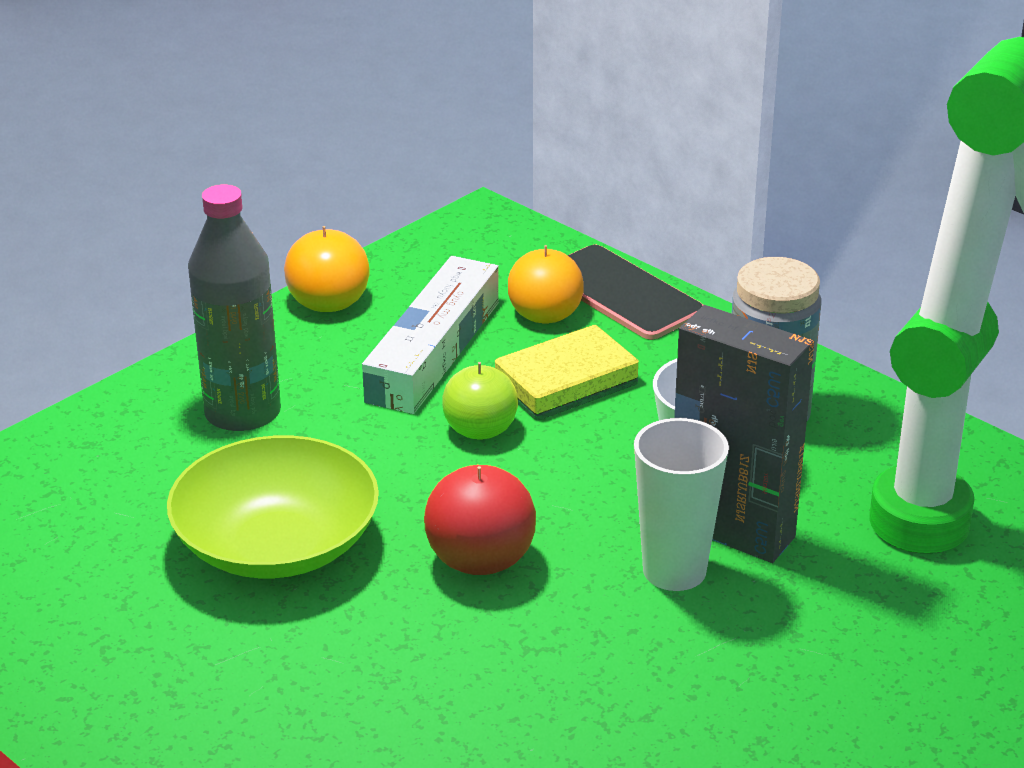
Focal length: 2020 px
From this vantage point, how far off is the phone at 631,294? Answer: The phone at 631,294 sits about 1.8 m away.
Length of the straight line joining the phone at 631,294 and the box at 430,335? Answer: Somewhere around 0.2 m.
How far is the box at 430,335 from me, looking through this camera? Answer: Estimated at 1.7 m.
